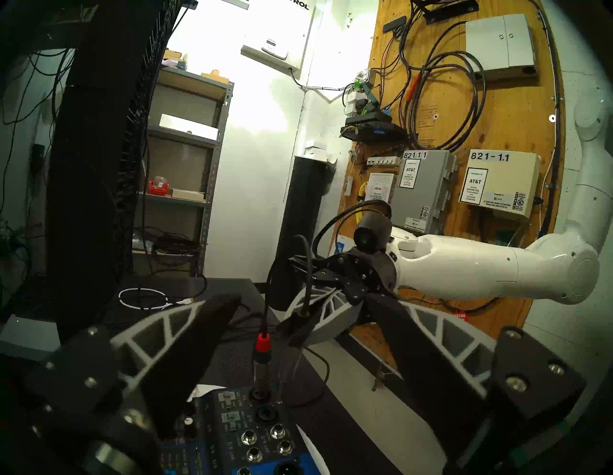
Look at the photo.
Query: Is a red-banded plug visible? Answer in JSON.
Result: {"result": true}
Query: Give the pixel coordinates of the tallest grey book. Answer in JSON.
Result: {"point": null}
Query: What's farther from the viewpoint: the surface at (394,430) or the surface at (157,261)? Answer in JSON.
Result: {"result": "surface at (157,261)"}
